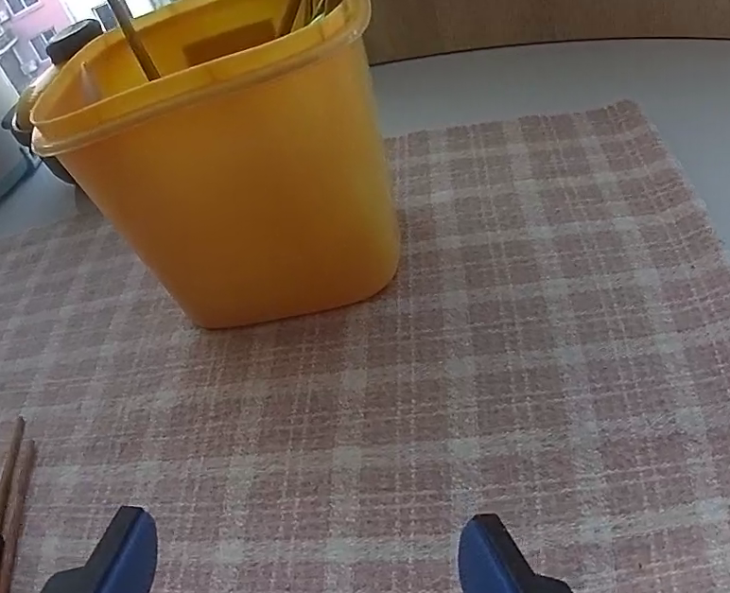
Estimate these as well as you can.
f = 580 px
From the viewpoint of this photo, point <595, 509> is 195mm away.
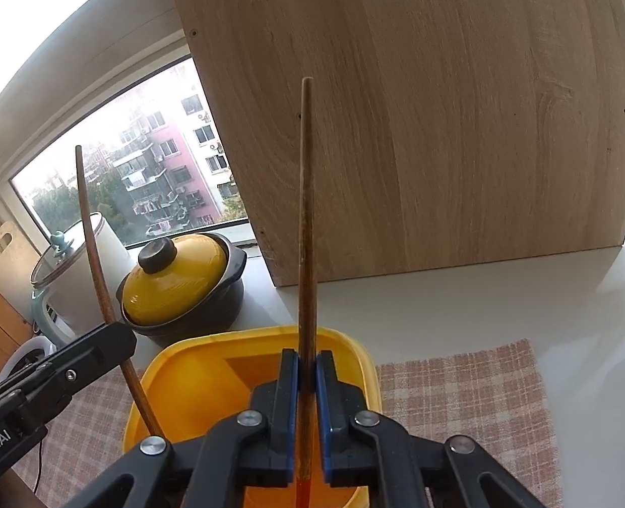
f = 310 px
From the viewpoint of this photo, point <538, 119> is 244mm away.
